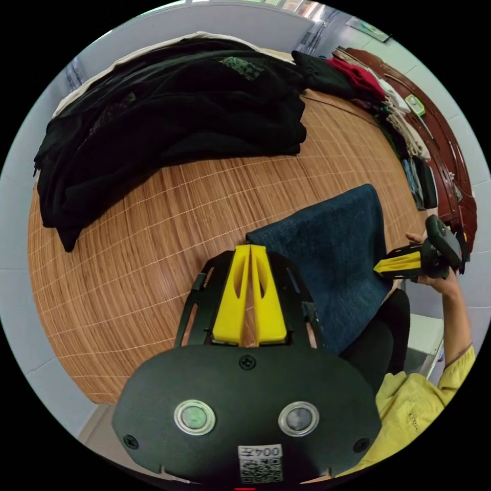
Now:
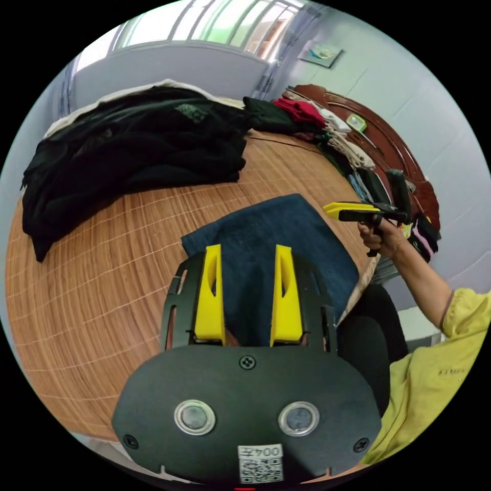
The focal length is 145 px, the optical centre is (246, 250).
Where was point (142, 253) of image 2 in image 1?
[191, 242]
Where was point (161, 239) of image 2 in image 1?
[212, 226]
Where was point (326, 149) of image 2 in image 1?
[383, 123]
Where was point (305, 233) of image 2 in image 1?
[363, 237]
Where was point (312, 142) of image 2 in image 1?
[369, 111]
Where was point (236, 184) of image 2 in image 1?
[295, 158]
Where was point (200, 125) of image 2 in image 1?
[254, 84]
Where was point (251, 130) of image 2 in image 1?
[307, 90]
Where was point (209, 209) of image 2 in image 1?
[266, 190]
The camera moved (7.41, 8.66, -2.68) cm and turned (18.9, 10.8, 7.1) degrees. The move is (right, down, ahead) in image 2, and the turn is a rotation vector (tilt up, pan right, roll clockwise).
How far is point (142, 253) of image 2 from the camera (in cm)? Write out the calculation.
In image 1: (191, 242)
Lens distortion: too large to triangulate
Estimated depth ~ 28.4 cm
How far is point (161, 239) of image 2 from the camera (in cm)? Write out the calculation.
In image 1: (212, 226)
Lens distortion: too large to triangulate
Estimated depth ~ 31.4 cm
